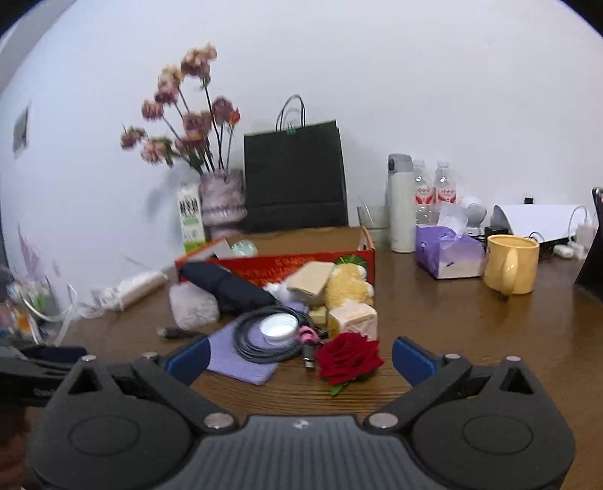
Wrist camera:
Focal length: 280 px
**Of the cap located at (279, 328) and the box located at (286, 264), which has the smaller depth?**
cap

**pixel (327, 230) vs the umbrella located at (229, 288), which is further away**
pixel (327, 230)

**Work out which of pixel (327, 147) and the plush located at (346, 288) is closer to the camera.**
plush located at (346, 288)

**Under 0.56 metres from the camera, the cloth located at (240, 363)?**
yep

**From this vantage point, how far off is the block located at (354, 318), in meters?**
0.27

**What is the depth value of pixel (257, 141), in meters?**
0.66

